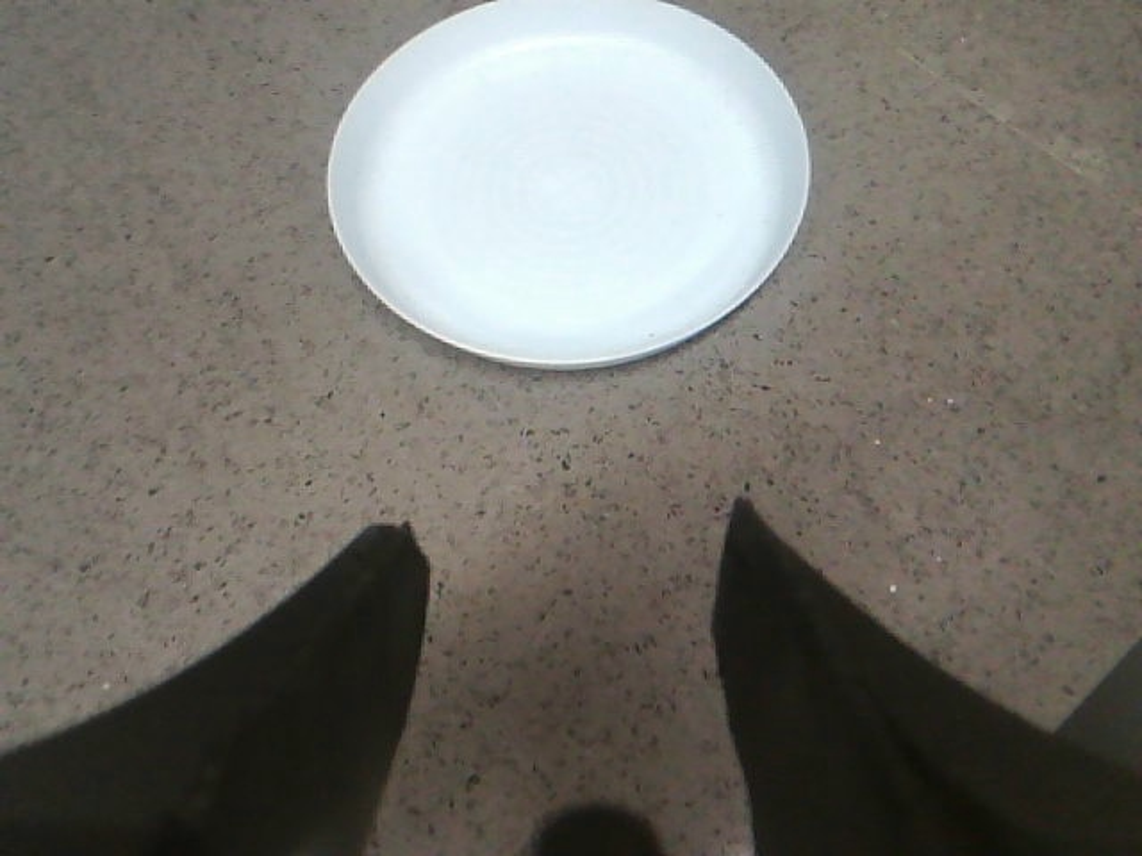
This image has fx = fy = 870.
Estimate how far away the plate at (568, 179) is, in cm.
32.8
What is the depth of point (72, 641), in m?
0.281
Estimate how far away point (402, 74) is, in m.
0.362
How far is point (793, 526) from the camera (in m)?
0.285
